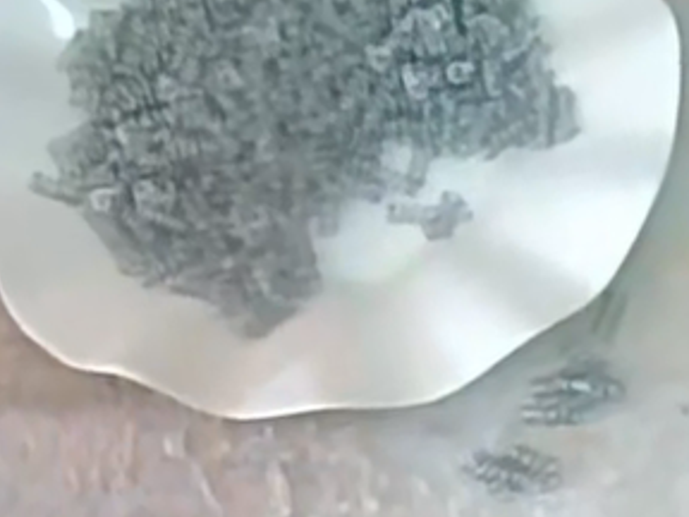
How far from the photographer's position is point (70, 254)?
15.23 inches

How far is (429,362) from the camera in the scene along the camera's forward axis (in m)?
0.366

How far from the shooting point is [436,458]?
370 millimetres

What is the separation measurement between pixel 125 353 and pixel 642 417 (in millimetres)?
126

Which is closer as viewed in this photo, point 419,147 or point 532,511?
point 532,511

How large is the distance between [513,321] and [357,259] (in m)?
0.046

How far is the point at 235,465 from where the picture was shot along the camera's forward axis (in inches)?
14.72

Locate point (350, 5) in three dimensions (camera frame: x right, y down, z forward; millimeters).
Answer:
(2, -67, 405)

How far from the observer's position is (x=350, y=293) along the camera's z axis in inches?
15.16

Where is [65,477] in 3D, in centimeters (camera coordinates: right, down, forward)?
(-6.8, 5.4, 37.7)

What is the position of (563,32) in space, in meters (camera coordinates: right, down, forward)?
(0.059, -0.060, 0.409)

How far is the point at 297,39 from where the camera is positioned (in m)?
0.401

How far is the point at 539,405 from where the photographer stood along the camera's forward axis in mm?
374

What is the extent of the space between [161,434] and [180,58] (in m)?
0.100

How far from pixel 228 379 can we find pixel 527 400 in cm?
7.3

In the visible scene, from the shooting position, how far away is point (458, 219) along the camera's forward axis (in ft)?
1.296

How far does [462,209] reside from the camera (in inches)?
15.58

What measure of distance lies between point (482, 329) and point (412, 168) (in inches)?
2.13

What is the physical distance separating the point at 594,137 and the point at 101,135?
0.127 m
